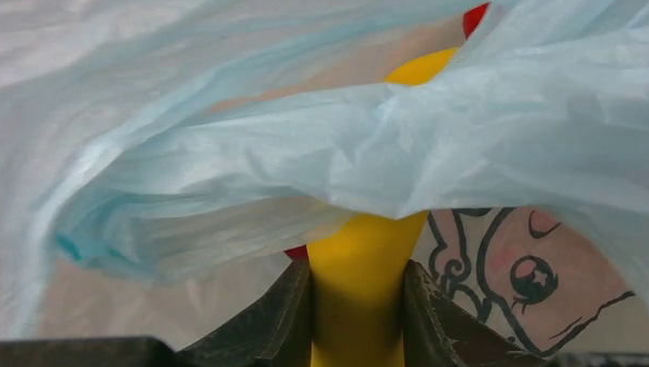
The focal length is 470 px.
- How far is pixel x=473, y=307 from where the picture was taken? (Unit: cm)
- about 23.9 centimeters
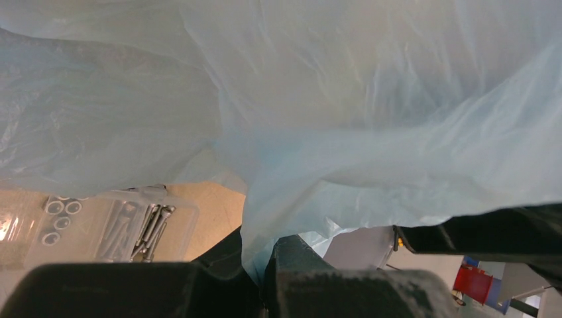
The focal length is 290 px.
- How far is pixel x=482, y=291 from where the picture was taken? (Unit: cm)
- about 222.1 centimeters
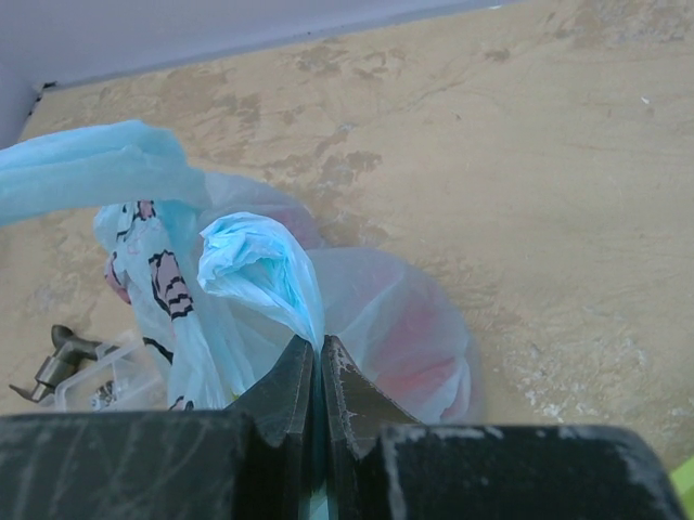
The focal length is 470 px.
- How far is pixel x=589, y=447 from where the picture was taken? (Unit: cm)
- about 3.3 centimeters
